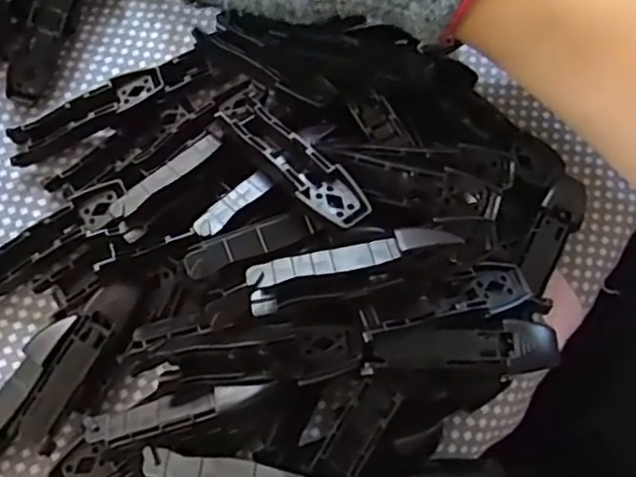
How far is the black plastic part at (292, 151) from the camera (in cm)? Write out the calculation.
Opposite edges: (229, 100), (359, 222)
Real size ≈ 6.3 cm
Size in pixels = √((359 - 229)² + (222 - 100)²) = 178 px
Focal length ≈ 670 px
Depth = focal length · real size / size in pixels = 670 · 6.3 / 178 = 23.7 cm
